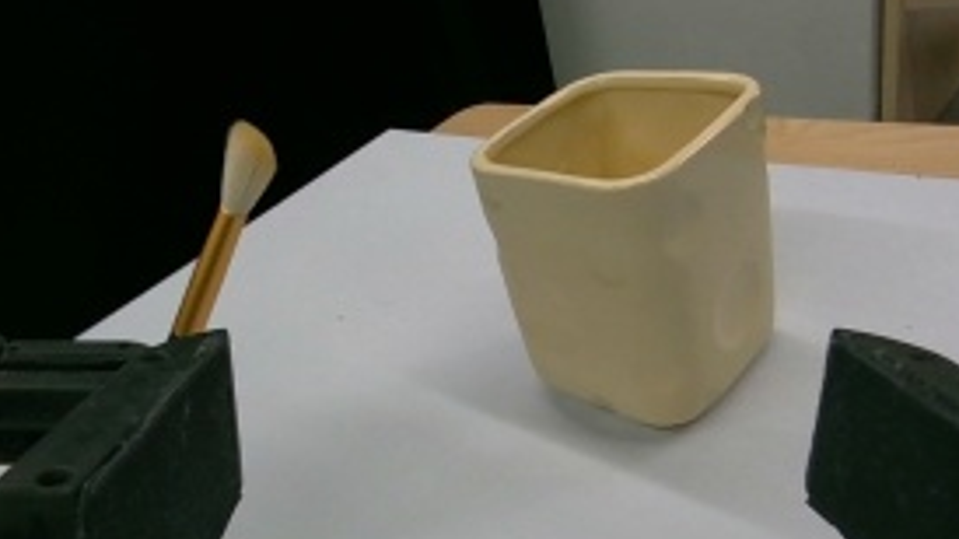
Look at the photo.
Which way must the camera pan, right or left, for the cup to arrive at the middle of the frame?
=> right
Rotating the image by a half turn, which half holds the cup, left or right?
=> left
